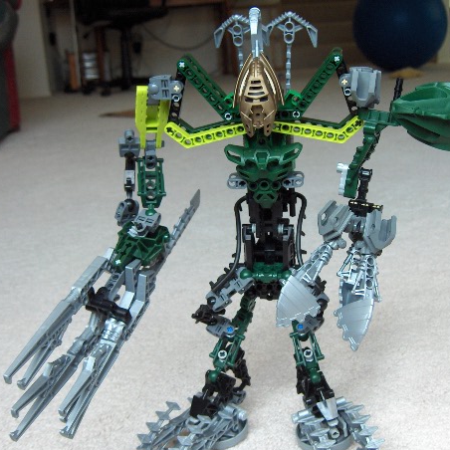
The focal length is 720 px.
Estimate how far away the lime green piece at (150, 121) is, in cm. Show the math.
Opposite edges: (146, 85), (144, 149)
Actual size ≈ 4.6 cm
Apparent size = √((146 − 144)² + (149 − 85)²) = 64 px
Depth = focal length × actual size ÷ apparent size = 720 × 4.6 ÷ 64 = 51.7 cm
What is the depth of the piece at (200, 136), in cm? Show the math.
Opposite edges: (165, 131), (245, 133)
Actual size ≈ 5.8 cm
Apparent size = √((245 − 165)² + (133 − 131)²) = 80 px
Depth = focal length × actual size ÷ apparent size = 720 × 5.8 ÷ 80 = 52.2 cm
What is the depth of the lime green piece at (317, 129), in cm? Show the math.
Opposite edges: (273, 131), (362, 125)
Actual size ≈ 6.4 cm
Apparent size = √((362 − 273)² + (131 − 125)²) = 89 px
Depth = focal length × actual size ÷ apparent size = 720 × 6.4 ÷ 89 = 51.8 cm
